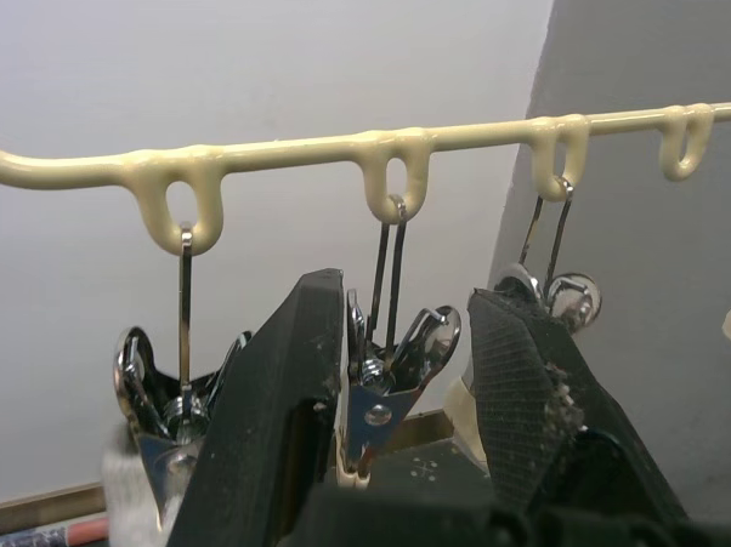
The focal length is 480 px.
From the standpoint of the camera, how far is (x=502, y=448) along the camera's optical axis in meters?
0.075

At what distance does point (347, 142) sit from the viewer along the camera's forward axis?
136 mm

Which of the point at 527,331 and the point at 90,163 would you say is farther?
the point at 90,163

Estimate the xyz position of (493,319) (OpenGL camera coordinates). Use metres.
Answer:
(0.024, -0.009, -0.091)

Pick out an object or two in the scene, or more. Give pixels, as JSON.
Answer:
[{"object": "clip", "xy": [389, 385]}]

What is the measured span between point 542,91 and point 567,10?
0.135 meters

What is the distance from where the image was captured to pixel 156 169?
10.3cm

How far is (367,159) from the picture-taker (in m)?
0.122

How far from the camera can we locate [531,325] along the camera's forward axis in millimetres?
80

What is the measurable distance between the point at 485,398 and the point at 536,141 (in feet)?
0.377

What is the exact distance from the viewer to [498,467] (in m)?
0.075

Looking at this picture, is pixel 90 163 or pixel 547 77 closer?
pixel 90 163

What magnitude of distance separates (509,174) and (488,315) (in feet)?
3.097

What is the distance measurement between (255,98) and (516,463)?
2.440 ft

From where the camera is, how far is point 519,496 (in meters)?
0.068

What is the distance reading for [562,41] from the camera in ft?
2.627

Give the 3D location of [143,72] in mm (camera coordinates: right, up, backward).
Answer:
(-308, 280, -661)

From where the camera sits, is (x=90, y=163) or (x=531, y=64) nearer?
(x=90, y=163)
